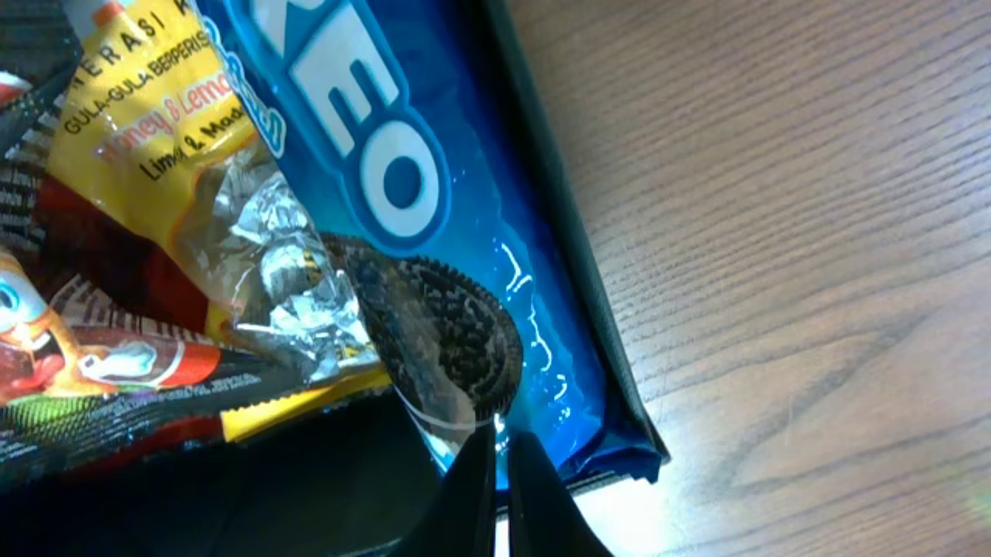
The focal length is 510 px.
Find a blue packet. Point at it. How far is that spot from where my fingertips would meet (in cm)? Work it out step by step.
Where the fingertips would meet: at (493, 456), depth ~ 9.5 cm
Blue packet: at (369, 107), depth ~ 7.9 cm
Ahead = object depth - fingertip depth = 7.9 - 9.5 = -1.6 cm
Right of the fingertips ~ -1.9 cm
Down from the fingertips ~ -6.1 cm
Straight-line distance = sqrt(ahead**2 + right**2 + down**2) = sqrt((-1.6)**2 + (-1.9)**2 + (-6.1)**2) = 6.6 cm
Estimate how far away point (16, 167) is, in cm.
9.9
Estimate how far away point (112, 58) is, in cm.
10.0
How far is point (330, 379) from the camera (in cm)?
13.2
